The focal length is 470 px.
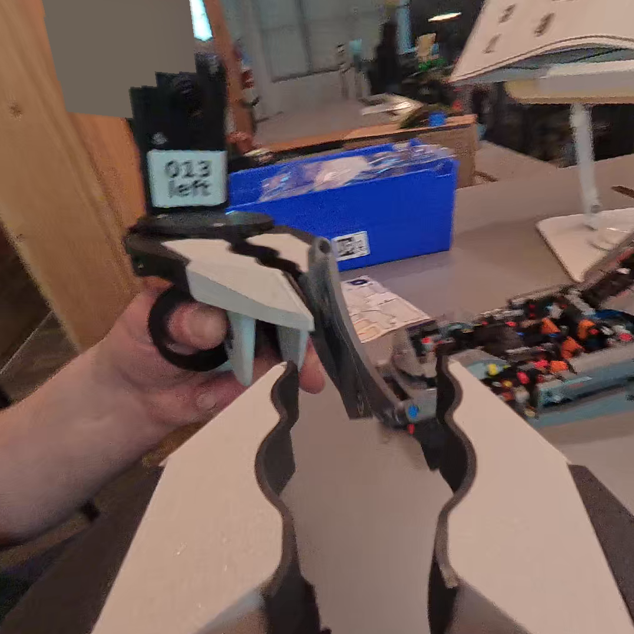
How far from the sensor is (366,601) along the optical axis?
221 millimetres

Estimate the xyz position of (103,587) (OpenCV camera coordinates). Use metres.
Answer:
(-0.031, 0.039, 0.066)

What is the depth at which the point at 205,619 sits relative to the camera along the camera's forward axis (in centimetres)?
5.9

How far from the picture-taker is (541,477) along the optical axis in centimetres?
8.1

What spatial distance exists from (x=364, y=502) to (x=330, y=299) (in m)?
0.17

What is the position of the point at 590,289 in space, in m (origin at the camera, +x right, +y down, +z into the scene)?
(0.203, -0.018, 0.341)

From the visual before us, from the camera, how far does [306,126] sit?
225.4cm

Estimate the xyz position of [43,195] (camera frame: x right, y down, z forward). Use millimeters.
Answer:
(-367, -153, 742)

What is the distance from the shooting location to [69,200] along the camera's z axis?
0.75 metres

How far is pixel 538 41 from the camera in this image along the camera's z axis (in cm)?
53.0

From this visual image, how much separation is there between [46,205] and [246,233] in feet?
1.96

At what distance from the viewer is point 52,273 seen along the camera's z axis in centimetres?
78.6

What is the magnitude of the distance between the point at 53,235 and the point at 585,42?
70.3 cm

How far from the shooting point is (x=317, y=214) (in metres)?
0.59

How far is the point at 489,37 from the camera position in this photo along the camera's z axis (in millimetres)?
611
